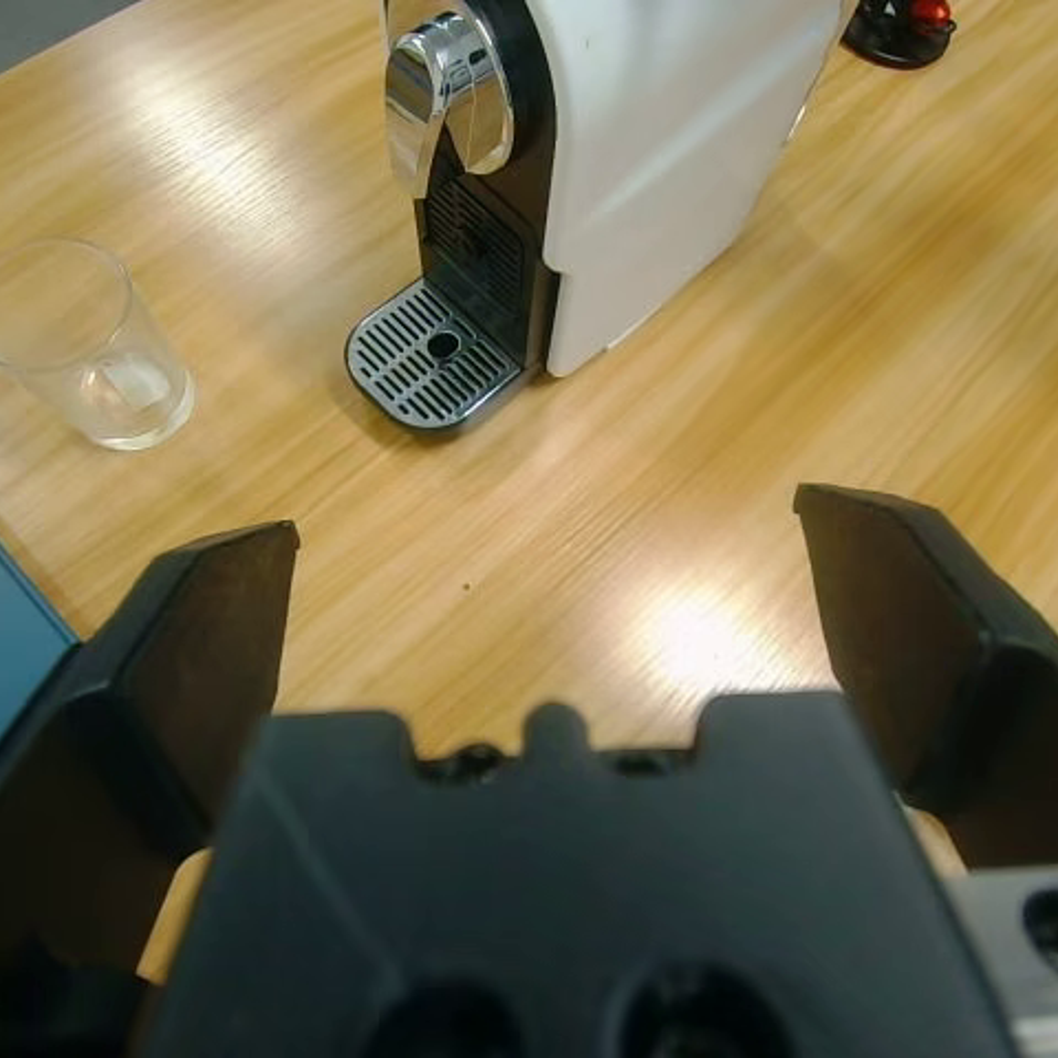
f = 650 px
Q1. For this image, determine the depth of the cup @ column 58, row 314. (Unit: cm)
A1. 33.1 centimeters

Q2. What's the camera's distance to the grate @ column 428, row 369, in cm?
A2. 36.6 centimeters

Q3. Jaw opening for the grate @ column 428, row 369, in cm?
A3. 8.4 centimeters

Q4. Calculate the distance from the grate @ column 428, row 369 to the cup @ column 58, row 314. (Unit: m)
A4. 0.188 meters

